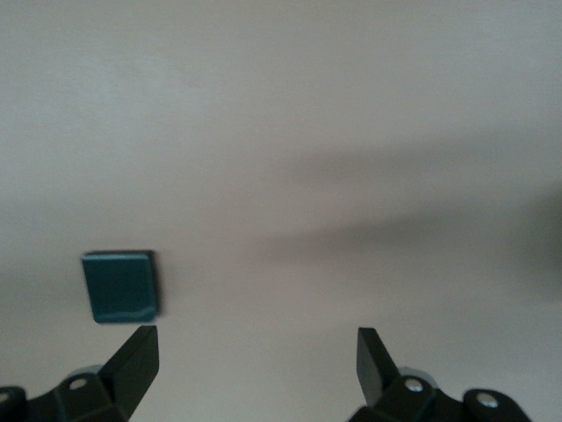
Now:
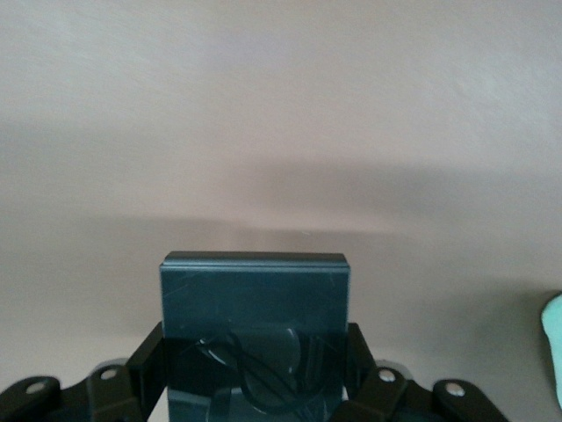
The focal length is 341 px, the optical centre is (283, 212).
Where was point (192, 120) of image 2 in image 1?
[352, 128]
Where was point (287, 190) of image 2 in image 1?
[413, 155]
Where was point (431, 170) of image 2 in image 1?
[499, 121]
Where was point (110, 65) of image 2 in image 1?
[303, 109]
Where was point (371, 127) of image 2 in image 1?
[457, 105]
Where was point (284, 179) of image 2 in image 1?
[411, 149]
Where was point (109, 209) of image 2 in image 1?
[311, 191]
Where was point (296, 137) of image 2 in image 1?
[413, 122]
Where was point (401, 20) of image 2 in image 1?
[463, 39]
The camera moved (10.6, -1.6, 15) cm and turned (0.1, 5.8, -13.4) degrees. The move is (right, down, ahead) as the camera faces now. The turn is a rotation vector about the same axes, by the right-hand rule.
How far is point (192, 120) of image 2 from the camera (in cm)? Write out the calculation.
In image 1: (352, 128)
Lens distortion: small
Corrected for the turn = (352, 128) rotated by (-0.1, -5.8, 13.4) degrees = (334, 144)
Disparity in x = 334 - 192 = 142 px
Pixels from centre = 334 - 283 = 51 px
Depth = (focal length × move right - pixels from centre × move ahead) / disparity = (341 × 10.6 - 51 × 15) / 142 = (3614.6 - 765) / 142 = 2849.6 / 142 = 20.1 cm
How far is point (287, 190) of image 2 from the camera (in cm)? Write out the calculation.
In image 1: (413, 155)
Lens distortion: small
Corrected for the turn = (413, 155) rotated by (-0.1, -5.8, 13.4) degrees = (384, 184)
Disparity in x = 384 - 287 = 97 px
Pixels from centre = 384 - 283 = 101 px
Depth = (focal length × move right - pixels from centre × move ahead) / disparity = (341 × 10.6 - 101 × 15) / 97 = (3614.6 - 1515) / 97 = 2099.6 / 97 = 21.6 cm
